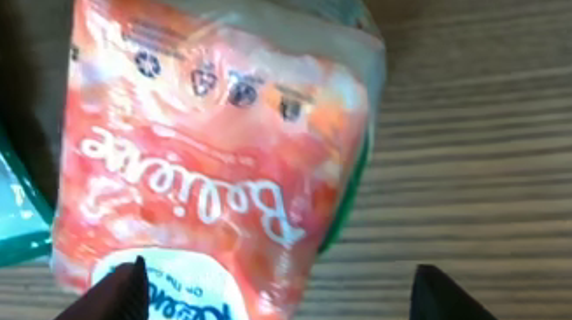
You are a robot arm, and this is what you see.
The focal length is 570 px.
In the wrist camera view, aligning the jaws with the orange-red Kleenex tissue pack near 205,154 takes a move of 1.3 centimetres to the left and 1.8 centimetres up.
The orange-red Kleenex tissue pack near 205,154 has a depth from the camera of 10.0 centimetres.
